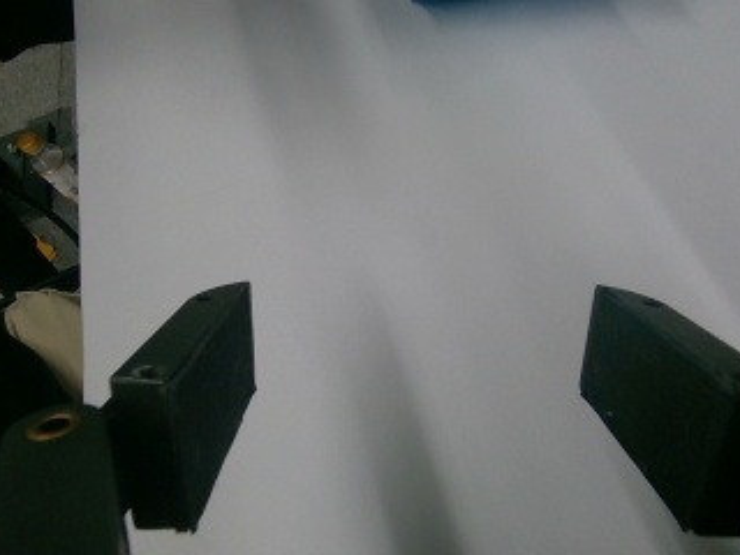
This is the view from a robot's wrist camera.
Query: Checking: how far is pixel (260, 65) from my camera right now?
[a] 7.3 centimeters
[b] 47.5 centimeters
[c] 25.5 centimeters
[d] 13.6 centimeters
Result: c
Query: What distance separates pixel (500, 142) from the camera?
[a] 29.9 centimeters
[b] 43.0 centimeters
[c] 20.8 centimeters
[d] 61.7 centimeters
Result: c
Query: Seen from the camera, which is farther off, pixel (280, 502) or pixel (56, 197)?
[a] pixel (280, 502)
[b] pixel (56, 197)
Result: b
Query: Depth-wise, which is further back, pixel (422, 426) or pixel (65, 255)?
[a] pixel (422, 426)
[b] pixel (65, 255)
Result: b
